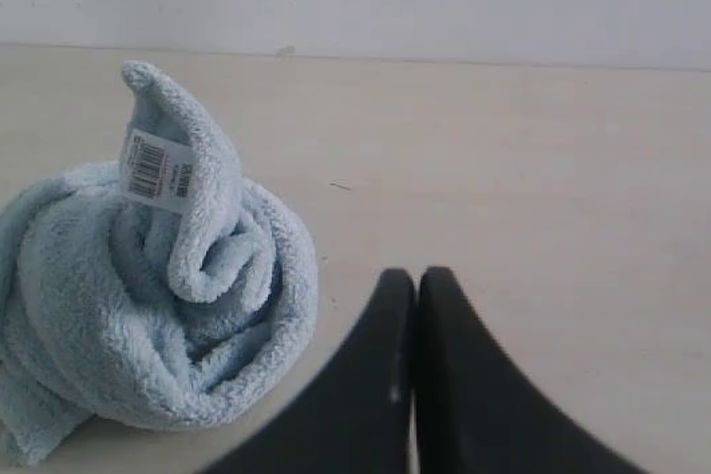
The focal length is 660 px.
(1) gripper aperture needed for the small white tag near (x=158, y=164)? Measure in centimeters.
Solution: 2.7 centimeters
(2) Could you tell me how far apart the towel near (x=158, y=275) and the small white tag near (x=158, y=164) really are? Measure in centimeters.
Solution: 5.5 centimeters
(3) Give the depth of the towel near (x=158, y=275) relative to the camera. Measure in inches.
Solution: 10.7 inches
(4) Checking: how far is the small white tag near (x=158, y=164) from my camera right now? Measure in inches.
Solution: 9.6 inches
